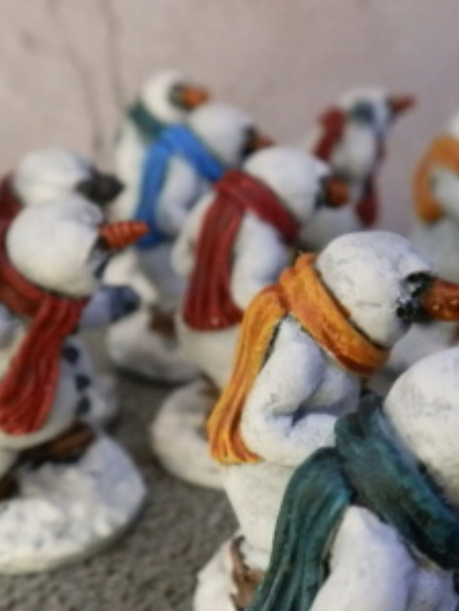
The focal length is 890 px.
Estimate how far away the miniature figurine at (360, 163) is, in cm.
20.1
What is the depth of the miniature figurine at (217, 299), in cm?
12.7
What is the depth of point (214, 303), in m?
0.113
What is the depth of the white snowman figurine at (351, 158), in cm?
20.1
